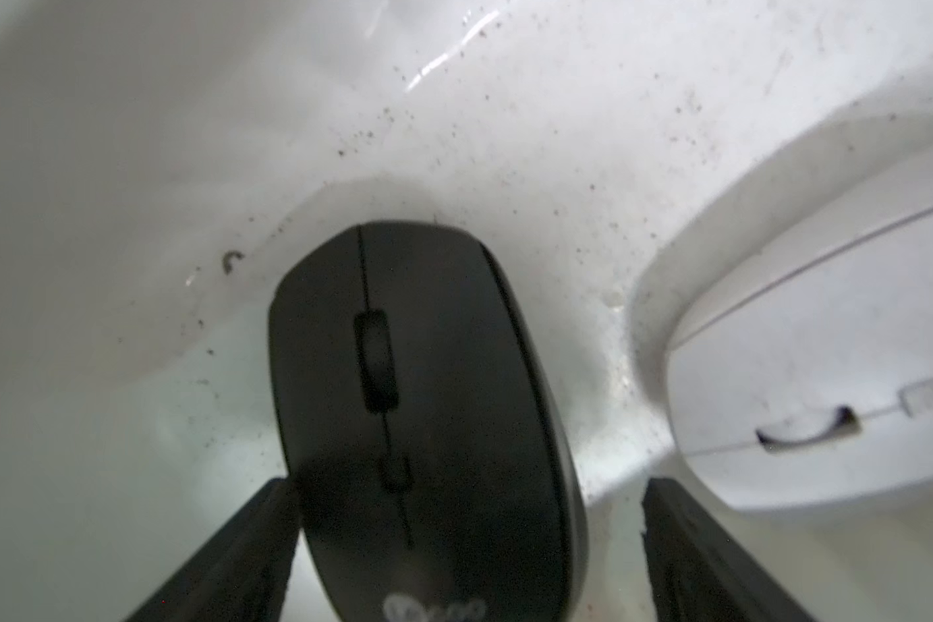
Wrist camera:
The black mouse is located 22mm from the end effector's fingertips.
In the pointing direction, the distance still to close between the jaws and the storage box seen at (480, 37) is 37mm.
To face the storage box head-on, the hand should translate 1mm right and 83mm up.
